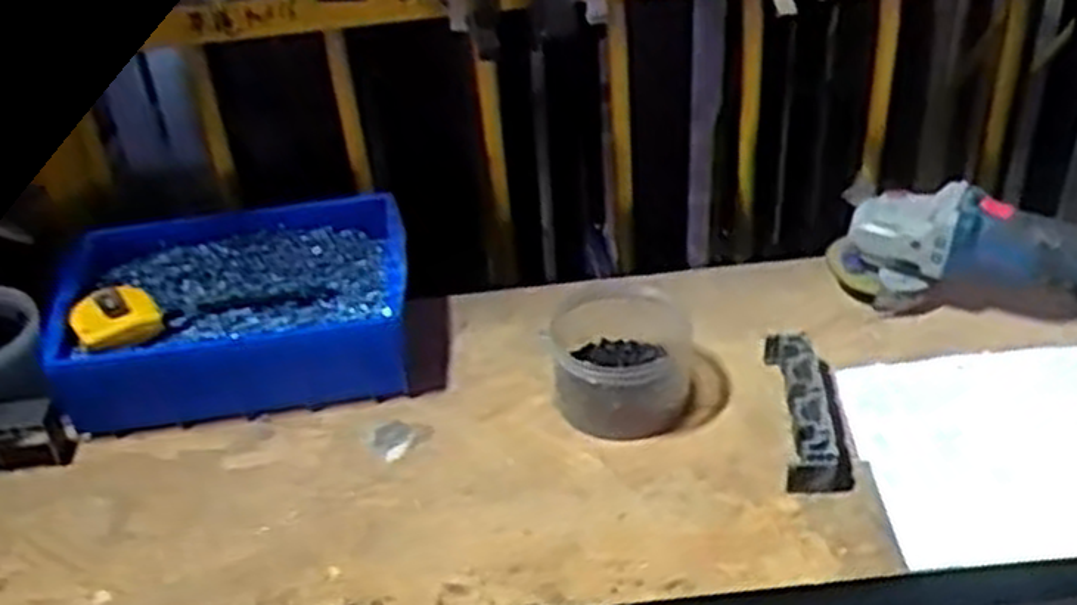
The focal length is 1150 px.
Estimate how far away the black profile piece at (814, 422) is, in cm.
92.7
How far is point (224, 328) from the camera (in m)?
0.974
